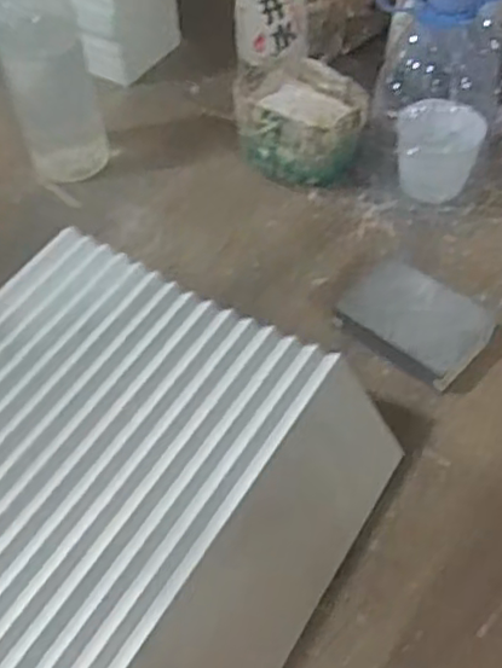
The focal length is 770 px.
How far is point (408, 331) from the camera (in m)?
0.543
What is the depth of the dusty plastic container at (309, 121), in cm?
64.3
